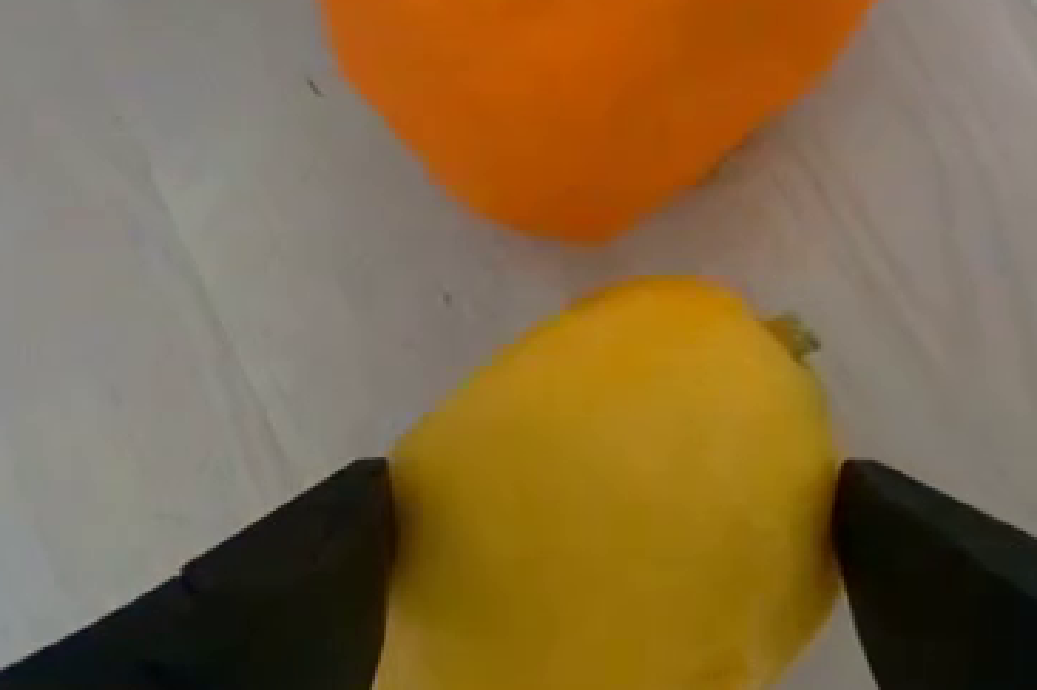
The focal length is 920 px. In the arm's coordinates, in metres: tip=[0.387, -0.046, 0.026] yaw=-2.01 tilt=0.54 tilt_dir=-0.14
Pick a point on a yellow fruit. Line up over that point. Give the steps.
Yellow fruit: pixel (612, 592)
Where the gripper would land: (607, 500)
Offset right in the image: about 0.001 m
Offset up in the image: about -0.009 m
Image right, in the arm's axes = (cos(yaw), sin(yaw)) = (cos(-2.01), sin(-2.01)) = (-0.425, -0.905)
Image up, in the arm's axes = (-sin(yaw), cos(yaw)) = (0.905, -0.425)
Move = offset right * image right + offset up * image up = 0.001 * (-0.425, -0.905) + (-0.009) * (0.905, -0.425) = (-0.009, 0.003) m
Goal = tip + move = (0.387, -0.046) + (-0.009, 0.003) = (0.378, -0.043) m
Length of the move = sqrt((-0.009)^2 + 0.003^2) = 0.009 m
Lined up to begin with (within 0.02 m)? 0.009 < 0.02, so yes
